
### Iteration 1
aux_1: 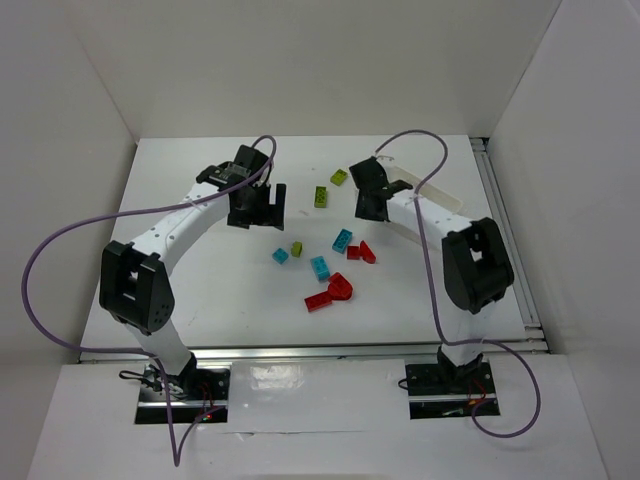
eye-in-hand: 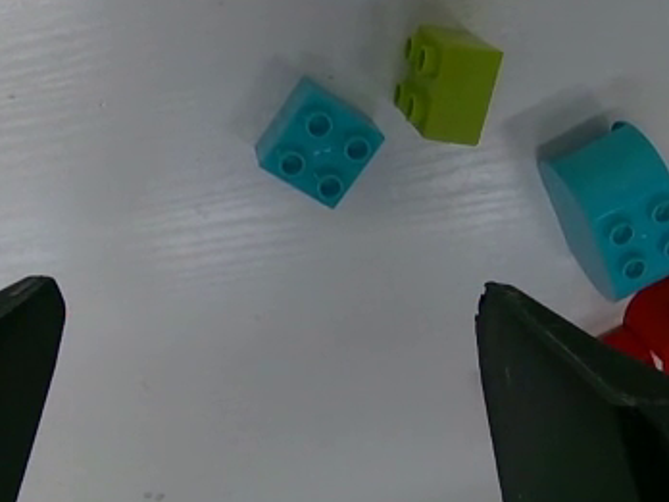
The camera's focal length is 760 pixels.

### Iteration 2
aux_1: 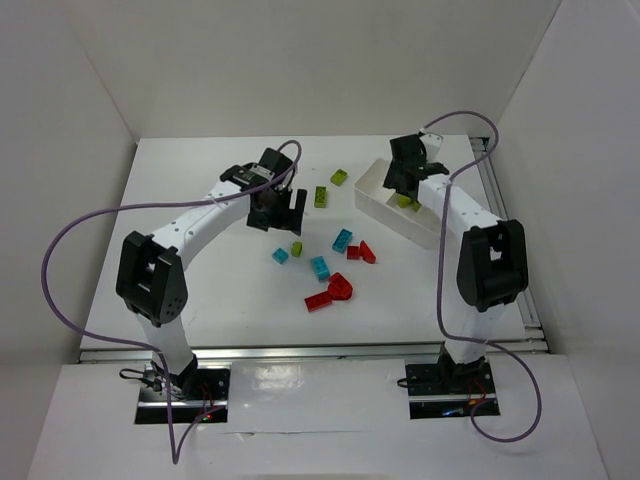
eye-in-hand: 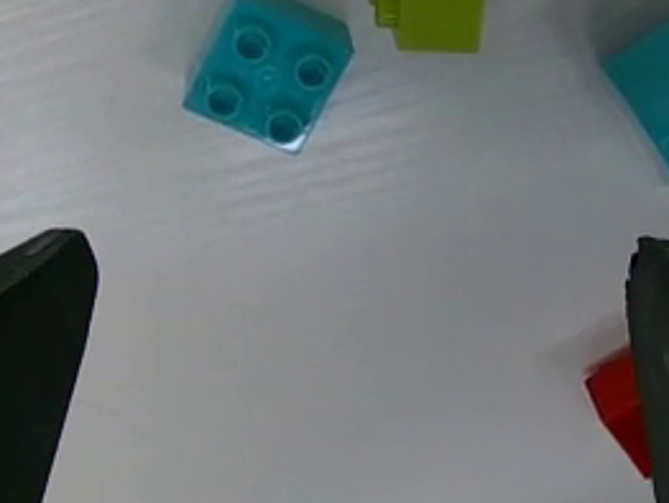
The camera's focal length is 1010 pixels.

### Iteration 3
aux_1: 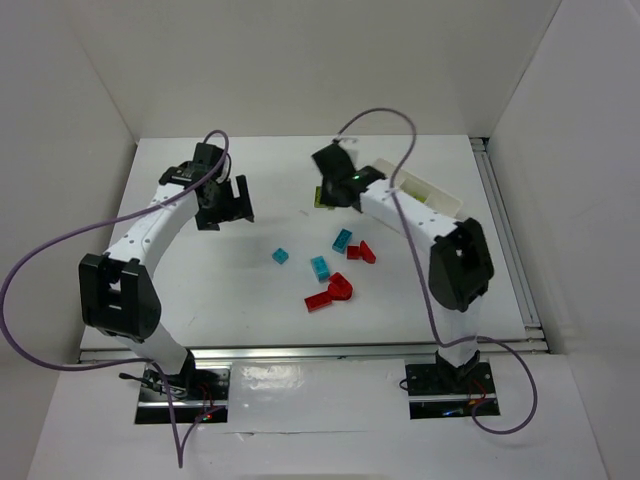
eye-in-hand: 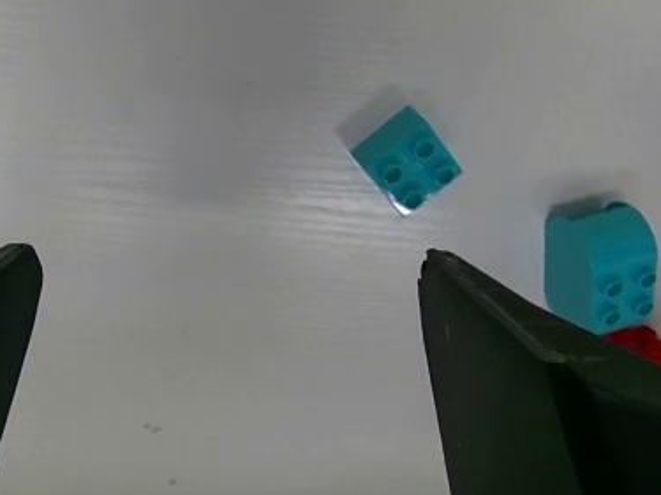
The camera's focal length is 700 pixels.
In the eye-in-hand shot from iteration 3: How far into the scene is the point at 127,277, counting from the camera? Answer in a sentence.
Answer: The point at 127,277 appears at a camera distance of 11.6 inches.
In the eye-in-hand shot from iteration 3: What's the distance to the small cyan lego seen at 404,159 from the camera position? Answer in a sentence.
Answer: From the lens, the small cyan lego seen at 404,159 is about 11.0 inches away.
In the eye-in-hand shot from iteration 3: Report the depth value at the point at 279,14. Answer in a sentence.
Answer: Relative to the camera, the point at 279,14 sits at a depth of 10.0 inches.
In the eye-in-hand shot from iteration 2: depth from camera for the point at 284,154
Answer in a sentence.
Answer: The point at 284,154 appears at a camera distance of 10.7 inches.
